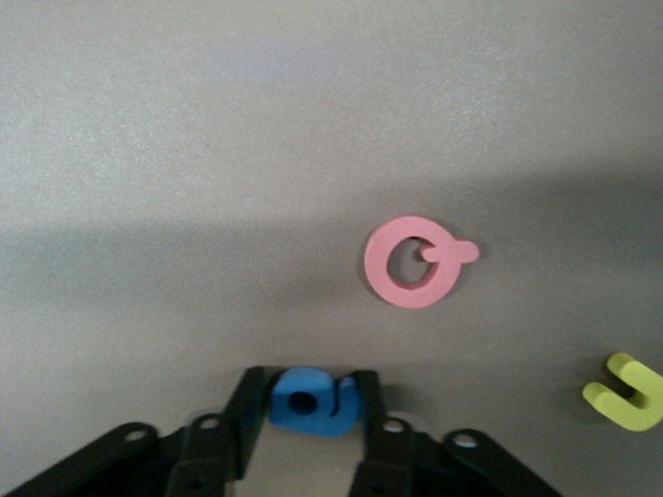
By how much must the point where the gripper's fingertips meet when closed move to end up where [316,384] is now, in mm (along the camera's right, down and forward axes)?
(4, -14, -19)

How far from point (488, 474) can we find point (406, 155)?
9.8 centimetres

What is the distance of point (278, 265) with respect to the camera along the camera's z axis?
5.79 inches

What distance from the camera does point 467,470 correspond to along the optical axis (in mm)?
99

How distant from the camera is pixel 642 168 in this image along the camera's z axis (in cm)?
13.7

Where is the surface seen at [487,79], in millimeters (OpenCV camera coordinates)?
(51, -58, 133)

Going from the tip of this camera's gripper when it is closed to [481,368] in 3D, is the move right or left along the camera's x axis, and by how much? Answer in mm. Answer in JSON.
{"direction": "right", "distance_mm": 66}

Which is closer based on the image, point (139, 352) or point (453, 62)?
point (453, 62)

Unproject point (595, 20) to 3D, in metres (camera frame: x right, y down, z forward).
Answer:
(0.084, -0.075, 0.129)

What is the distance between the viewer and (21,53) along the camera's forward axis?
0.136 m

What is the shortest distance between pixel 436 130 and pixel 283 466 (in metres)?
0.142

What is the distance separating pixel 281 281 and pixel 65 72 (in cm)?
10.3

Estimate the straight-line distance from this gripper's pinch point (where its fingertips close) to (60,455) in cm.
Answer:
10.5

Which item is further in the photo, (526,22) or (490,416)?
(490,416)

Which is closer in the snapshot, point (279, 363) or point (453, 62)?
point (453, 62)

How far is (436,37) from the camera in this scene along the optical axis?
13.1 centimetres

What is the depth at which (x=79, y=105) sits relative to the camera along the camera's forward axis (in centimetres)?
13.9

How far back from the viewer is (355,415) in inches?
5.78

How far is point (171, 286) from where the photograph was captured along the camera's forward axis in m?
0.150

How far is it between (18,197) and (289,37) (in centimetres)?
11.4

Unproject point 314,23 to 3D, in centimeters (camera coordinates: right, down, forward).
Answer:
(-0.7, -7.6, 13.2)

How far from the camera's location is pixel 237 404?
0.131 metres

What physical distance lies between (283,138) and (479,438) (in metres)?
0.111

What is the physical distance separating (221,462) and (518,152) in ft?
0.426

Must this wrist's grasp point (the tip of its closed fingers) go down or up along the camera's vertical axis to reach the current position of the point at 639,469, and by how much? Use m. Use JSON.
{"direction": "down", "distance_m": 0.023}
